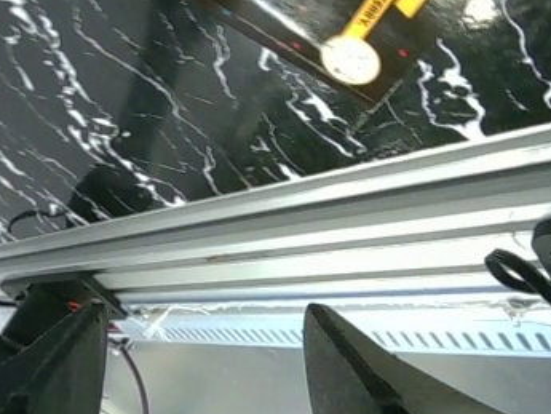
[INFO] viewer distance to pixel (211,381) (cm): 68.3
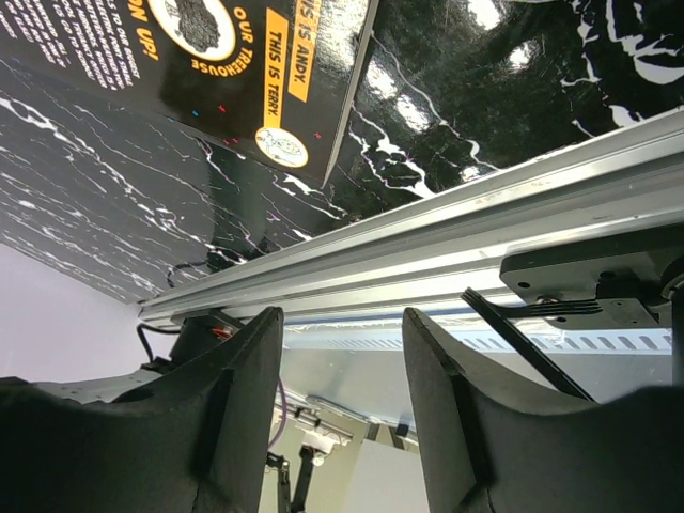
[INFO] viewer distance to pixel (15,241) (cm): 61.5
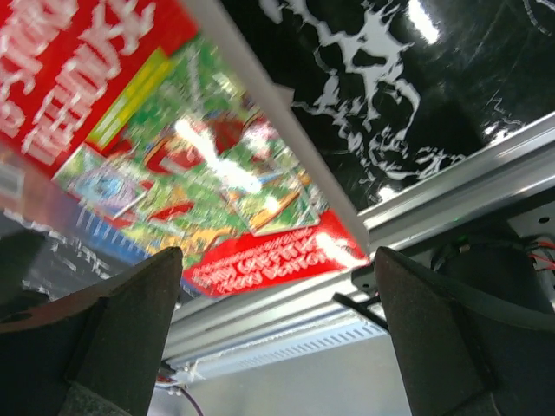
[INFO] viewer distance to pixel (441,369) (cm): 9.0
